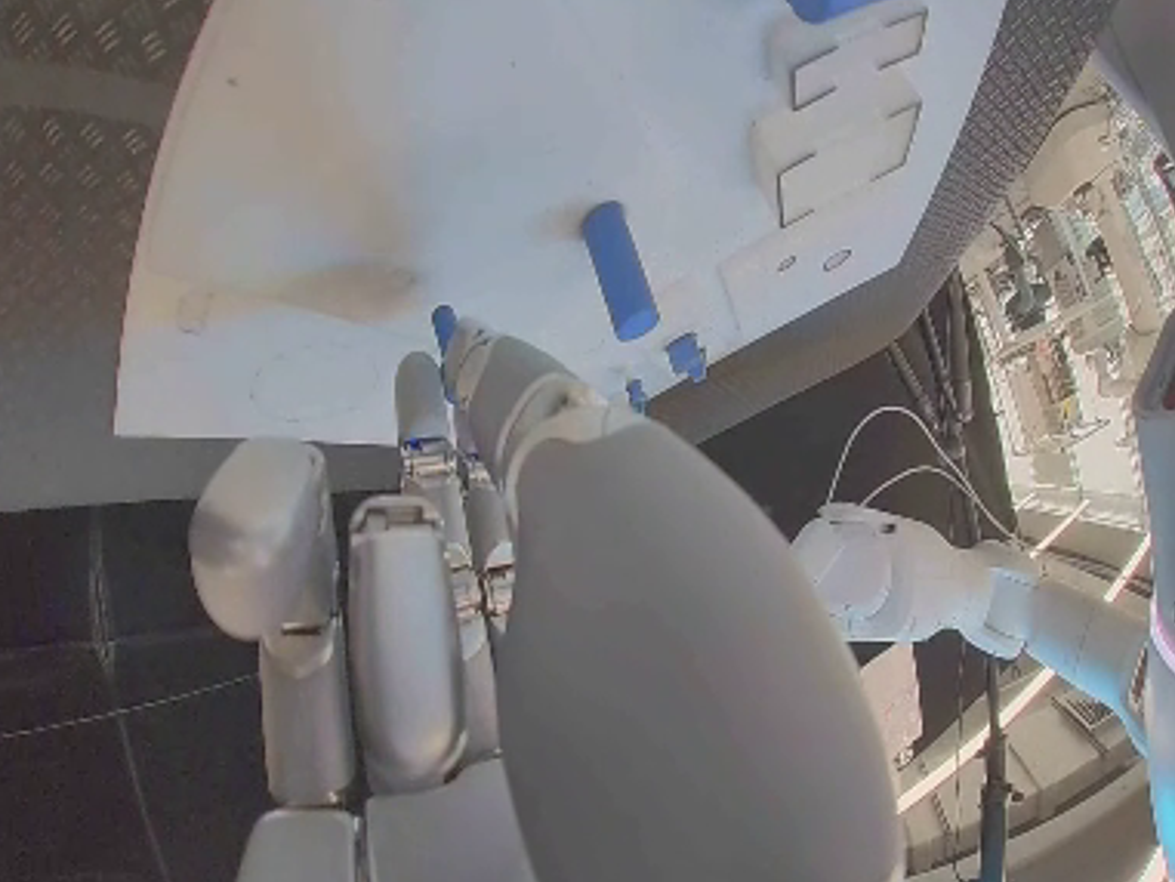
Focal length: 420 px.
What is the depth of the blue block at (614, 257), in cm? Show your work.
Real size ≈ 4.1 cm
Endpoints: (598, 208), (640, 334)
Apparent size = √((640 - 598)² + (334 - 208)²) = 133 px
Depth = focal length × real size / apparent size = 420 × 4.1 / 133 = 12.9 cm
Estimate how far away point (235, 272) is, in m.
0.095
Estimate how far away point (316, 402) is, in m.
0.189
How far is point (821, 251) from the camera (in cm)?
22.3
